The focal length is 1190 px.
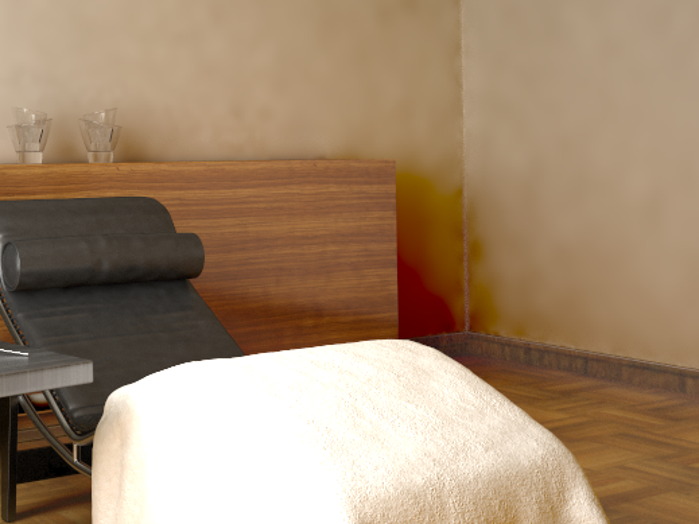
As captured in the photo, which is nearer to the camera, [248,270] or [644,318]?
[248,270]

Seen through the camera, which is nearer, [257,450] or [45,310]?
[257,450]

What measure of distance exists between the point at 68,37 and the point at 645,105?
2260mm

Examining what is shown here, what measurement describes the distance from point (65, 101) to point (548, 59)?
2.09 metres

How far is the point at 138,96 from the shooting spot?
14.8 feet

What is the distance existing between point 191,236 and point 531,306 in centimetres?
234

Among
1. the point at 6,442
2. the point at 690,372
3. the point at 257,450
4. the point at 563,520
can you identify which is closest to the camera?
the point at 257,450

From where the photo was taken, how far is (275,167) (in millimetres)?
4384

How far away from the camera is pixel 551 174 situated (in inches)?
204

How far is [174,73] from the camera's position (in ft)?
15.1

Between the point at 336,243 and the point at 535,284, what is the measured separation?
3.67 feet

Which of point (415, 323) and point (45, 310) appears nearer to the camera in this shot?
point (45, 310)

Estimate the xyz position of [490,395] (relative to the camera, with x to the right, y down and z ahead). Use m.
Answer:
(0.28, 0.26, 2.44)

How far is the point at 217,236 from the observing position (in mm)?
4250

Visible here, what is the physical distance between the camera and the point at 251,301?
4.36m

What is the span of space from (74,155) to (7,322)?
144 cm

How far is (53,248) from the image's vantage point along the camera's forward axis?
120 inches

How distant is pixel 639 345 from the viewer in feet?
16.1

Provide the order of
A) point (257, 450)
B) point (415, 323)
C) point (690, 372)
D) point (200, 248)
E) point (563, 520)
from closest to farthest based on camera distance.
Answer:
point (257, 450) < point (563, 520) < point (200, 248) < point (690, 372) < point (415, 323)

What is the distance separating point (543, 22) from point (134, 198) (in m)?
2.37

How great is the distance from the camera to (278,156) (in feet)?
16.2

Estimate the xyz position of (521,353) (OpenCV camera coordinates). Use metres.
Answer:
(0.74, 0.39, 5.38)

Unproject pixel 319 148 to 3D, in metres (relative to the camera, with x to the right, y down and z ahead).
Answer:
(-0.13, -0.48, 5.05)
